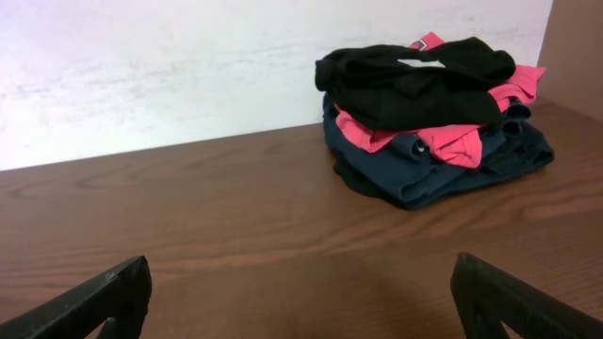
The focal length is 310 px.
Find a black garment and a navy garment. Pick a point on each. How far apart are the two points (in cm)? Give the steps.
Black garment: pixel (399, 97), depth ≈ 33.9 cm
Navy garment: pixel (397, 174), depth ≈ 34.7 cm
Gap across the image ≈ 8.6 cm
Depth gap = 34.7 − 33.9 = 0.8 cm
Straight-line distance = √(gap across the image² + depth gap²) = √(8.6² + 0.8²) = 8.6 cm
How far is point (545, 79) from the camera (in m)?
0.595
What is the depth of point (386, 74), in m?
0.350
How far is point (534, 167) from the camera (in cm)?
38.0
